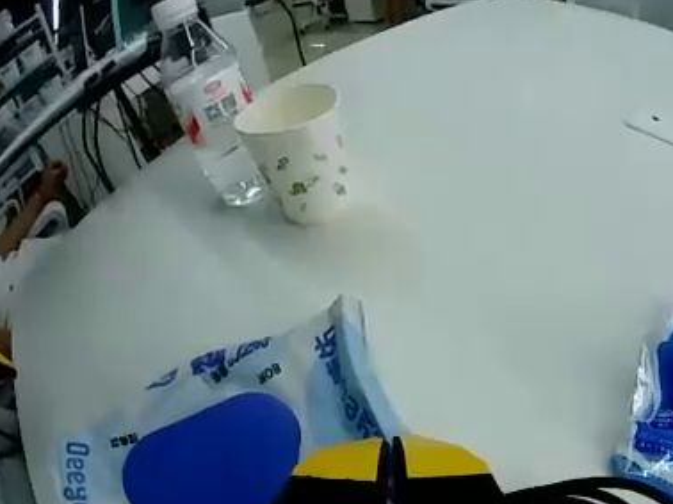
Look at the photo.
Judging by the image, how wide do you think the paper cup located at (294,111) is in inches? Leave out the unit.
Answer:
2
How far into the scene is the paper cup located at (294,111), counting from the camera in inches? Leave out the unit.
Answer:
9
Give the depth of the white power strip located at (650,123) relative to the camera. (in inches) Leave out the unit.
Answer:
11
